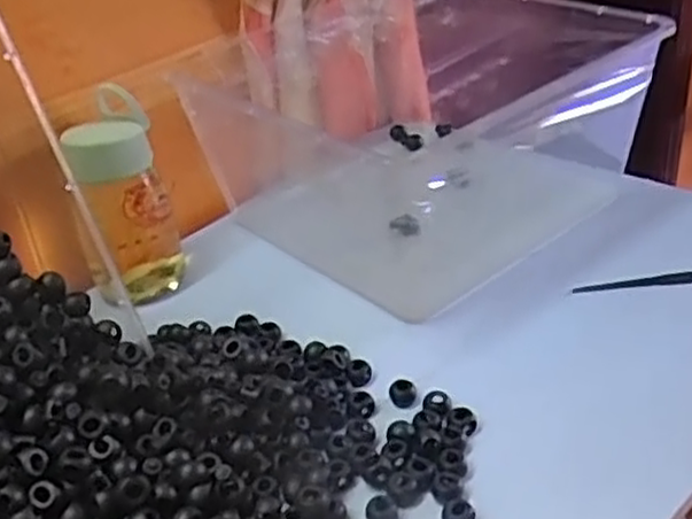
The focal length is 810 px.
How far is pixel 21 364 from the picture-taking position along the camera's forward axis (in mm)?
461

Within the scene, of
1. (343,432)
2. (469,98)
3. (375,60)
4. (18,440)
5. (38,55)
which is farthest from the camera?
(469,98)

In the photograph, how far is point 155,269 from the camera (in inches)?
26.81

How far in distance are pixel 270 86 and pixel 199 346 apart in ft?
1.090

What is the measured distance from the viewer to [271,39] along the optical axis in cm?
75.9

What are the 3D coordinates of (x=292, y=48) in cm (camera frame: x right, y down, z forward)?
(-5.2, -20.2, 77.7)

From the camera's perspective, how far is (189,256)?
0.698 metres

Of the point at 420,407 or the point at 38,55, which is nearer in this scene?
the point at 420,407

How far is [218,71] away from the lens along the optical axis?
28.68 inches

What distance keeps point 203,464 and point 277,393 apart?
0.069 metres

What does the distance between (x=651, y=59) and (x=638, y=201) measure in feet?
0.407

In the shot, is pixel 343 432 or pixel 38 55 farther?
pixel 38 55

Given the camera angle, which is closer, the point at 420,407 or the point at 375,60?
the point at 420,407

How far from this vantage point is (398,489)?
1.465 ft

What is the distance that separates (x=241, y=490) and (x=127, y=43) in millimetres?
390

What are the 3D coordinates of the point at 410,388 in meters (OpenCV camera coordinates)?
(0.041, 0.082, 0.514)

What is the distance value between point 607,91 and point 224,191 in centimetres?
34.4

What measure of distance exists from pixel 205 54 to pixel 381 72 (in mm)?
213

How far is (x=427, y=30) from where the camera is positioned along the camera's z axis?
131.5 centimetres

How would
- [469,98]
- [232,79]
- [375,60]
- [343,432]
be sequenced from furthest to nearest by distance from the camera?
1. [469,98]
2. [375,60]
3. [232,79]
4. [343,432]

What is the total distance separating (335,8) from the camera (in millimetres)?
795

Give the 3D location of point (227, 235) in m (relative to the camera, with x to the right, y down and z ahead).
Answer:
(-0.105, -0.021, 0.718)

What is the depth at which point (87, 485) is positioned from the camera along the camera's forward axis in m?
0.425
